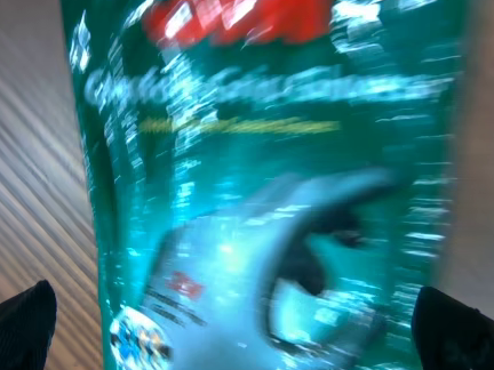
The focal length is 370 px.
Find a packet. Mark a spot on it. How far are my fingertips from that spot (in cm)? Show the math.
Where the fingertips would meet: at (233, 304), depth: about 9.5 cm
Packet: at (267, 73), depth: about 12.0 cm
Ahead = object depth - fingertip depth = 12.0 - 9.5 = 2.5 cm
Right of the fingertips: about 1.1 cm
Down from the fingertips: about -6.6 cm
Total distance = sqrt(ahead^2 + right^2 + down^2) = sqrt(2.5^2 + 1.1^2 + (-6.6)^2) = 7.1 cm
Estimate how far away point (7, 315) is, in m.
0.076
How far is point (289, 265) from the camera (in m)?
0.129
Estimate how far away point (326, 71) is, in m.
0.116
